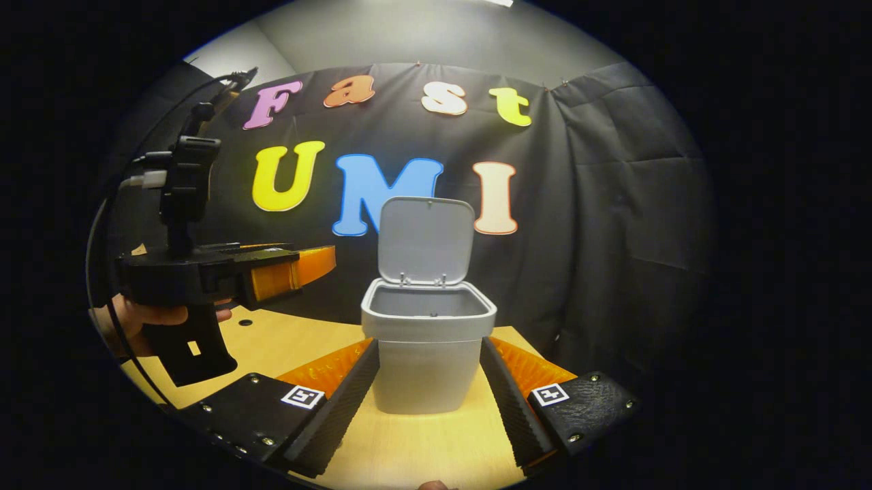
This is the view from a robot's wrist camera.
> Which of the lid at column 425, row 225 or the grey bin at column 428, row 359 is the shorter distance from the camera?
Should be the grey bin.
